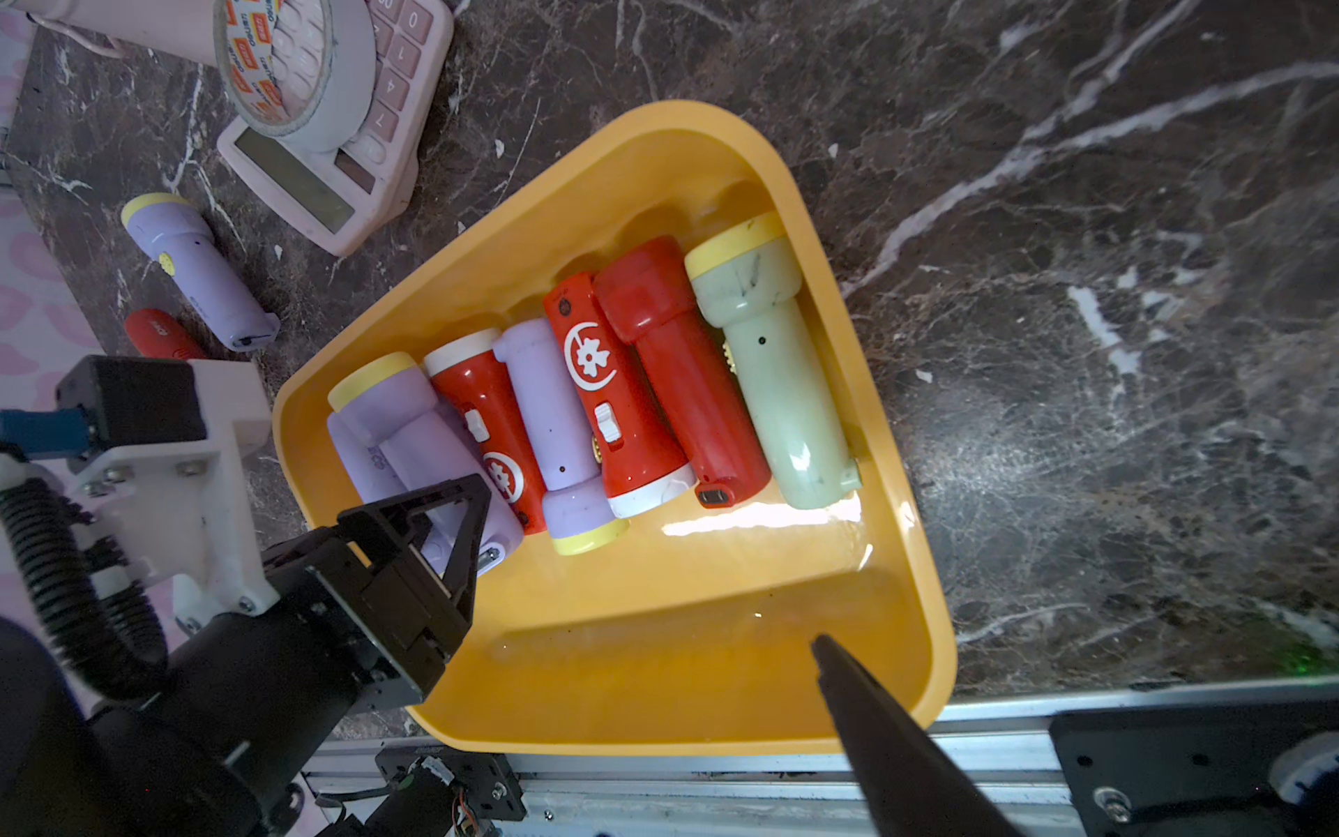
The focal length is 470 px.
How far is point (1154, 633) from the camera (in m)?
0.198
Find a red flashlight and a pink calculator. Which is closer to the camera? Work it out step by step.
Red flashlight: pixel (644, 291), depth ≈ 21.6 cm
Pink calculator: pixel (337, 193), depth ≈ 30.0 cm
Depths: 21.6 < 30.0
Answer: red flashlight
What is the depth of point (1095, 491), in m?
0.201
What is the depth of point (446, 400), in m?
0.273
